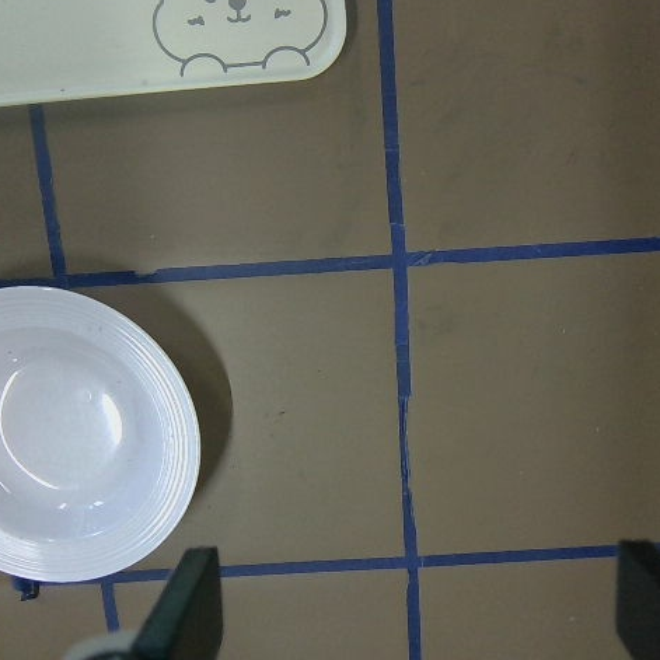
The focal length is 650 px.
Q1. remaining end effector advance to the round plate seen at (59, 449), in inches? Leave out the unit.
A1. 12.7

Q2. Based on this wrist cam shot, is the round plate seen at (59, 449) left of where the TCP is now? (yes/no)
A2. Yes.

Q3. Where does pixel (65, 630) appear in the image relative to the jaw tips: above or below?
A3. Below.

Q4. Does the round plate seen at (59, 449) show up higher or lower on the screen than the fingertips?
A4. Higher.

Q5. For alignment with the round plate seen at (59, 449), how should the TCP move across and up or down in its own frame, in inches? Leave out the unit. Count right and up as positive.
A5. [-9.6, -2.6]

